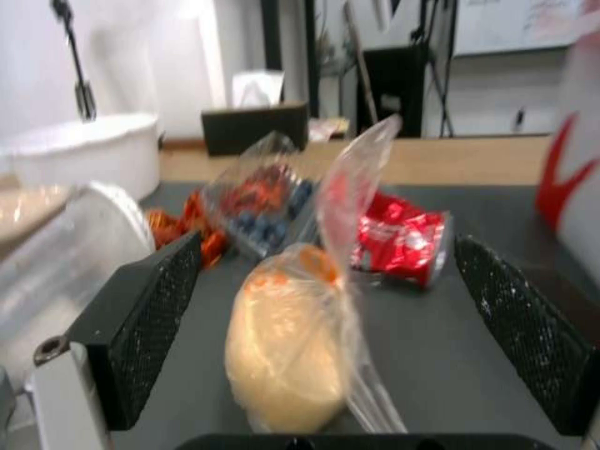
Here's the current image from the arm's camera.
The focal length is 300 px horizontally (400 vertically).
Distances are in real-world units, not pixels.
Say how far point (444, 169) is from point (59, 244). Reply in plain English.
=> Somewhere around 0.499 m.
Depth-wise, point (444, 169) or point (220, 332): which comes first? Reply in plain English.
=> point (220, 332)
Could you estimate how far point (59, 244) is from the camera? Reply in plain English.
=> Roughly 0.244 m from the viewpoint.
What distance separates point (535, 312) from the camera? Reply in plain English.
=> Around 0.081 m.
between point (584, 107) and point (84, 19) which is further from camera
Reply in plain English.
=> The farther one is point (84, 19).
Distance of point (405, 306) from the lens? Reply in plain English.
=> 0.257 m, roughly.
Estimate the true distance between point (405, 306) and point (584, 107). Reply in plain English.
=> Roughly 0.207 m in a straight line.
